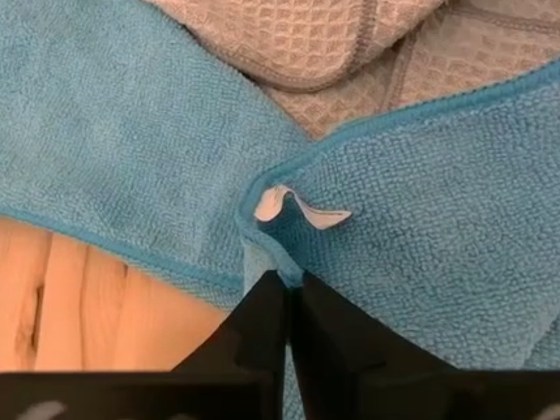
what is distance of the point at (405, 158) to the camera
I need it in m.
Around 0.144 m
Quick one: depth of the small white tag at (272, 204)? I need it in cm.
Around 14.2 cm
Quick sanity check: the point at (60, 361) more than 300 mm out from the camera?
No
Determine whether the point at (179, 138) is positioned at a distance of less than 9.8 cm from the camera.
No
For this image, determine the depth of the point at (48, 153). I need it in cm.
Around 16.7 cm
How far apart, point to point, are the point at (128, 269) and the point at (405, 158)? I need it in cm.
Around 11.2 cm
